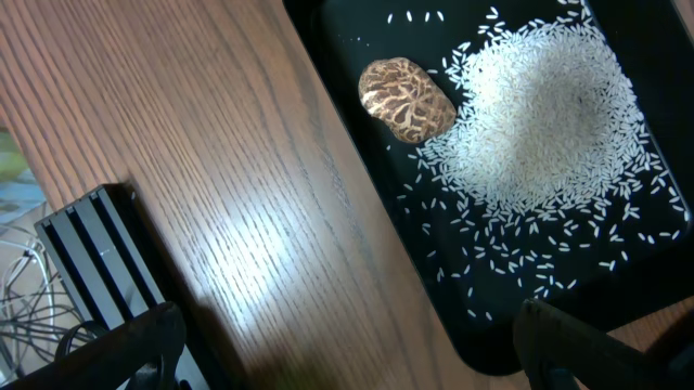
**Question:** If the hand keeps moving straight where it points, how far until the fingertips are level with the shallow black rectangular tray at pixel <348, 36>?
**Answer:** about 18.9 cm

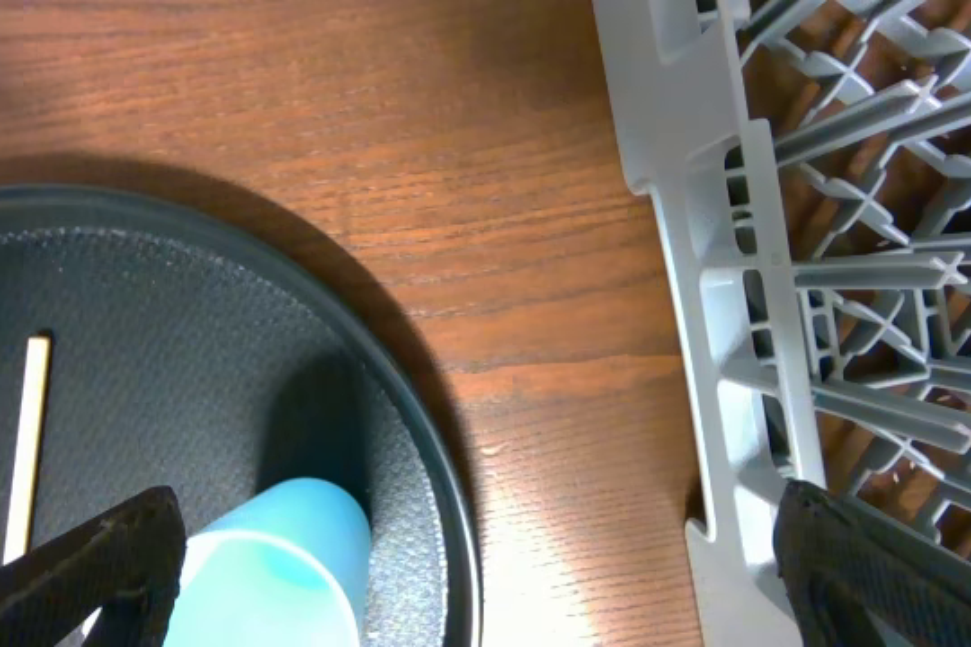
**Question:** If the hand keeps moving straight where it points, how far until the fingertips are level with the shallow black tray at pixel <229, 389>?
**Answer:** about 15.5 cm

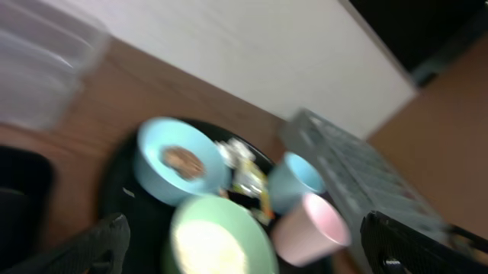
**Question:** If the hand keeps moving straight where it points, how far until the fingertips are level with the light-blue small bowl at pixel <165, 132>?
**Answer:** about 24.1 cm

